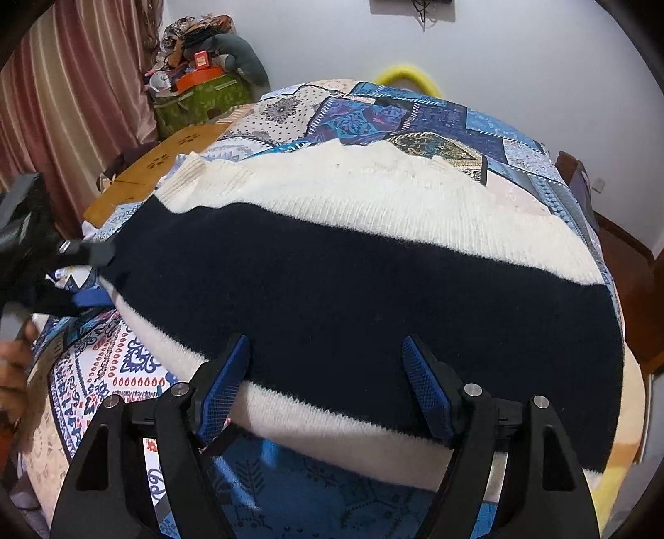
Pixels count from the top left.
<question>I want to know how far the spot at pixel (302, 316) is from the camera. Give it in cm.</question>
<answer>about 11.4cm</answer>
<question>Estimate depth: the spot at pixel (309, 290). Give it in cm.</question>
<answer>about 12.1cm</answer>
<question>quick q: the spot at pixel (368, 384) farther from cam than the spot at pixel (345, 255)? Yes or no?</question>
<answer>no</answer>
<question>Are the camera and the spot at pixel (465, 99) less than 50cm apart? Yes or no?</question>
<answer>no</answer>
<question>Tell me the distance from the camera to the spot at pixel (369, 91). Give it in cm.</question>
<answer>about 53.9cm</answer>
<question>In this picture, how far from the camera is the spot at pixel (259, 442) in cm?</question>
<answer>about 9.9cm</answer>
